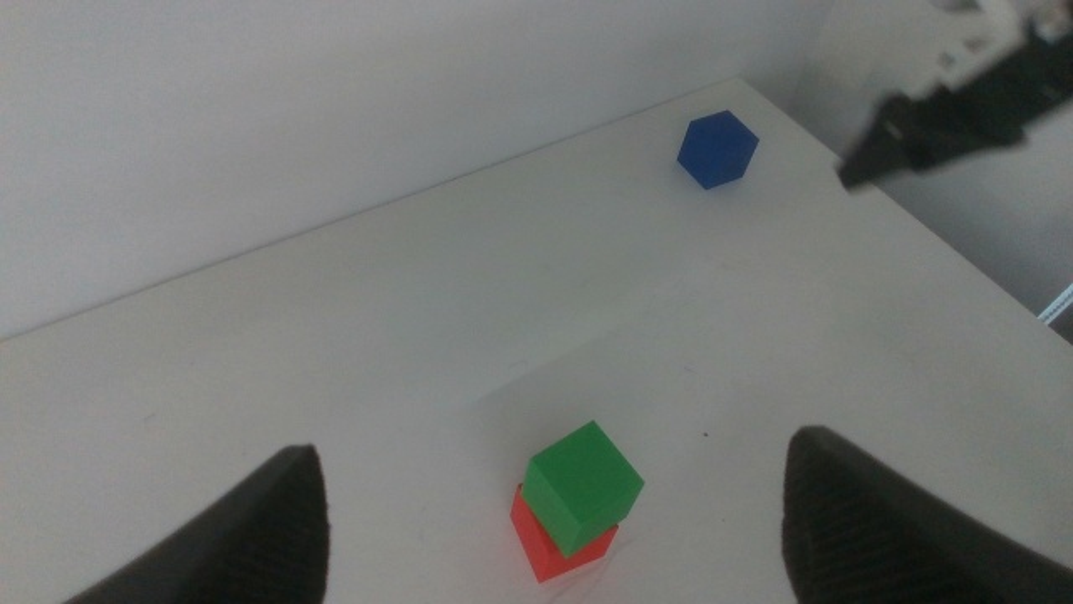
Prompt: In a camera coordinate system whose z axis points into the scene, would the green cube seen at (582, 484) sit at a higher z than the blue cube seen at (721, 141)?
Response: No.

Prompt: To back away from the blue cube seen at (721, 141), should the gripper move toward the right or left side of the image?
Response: Left.

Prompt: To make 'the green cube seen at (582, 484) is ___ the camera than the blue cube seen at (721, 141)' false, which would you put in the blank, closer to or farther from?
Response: Farther from.

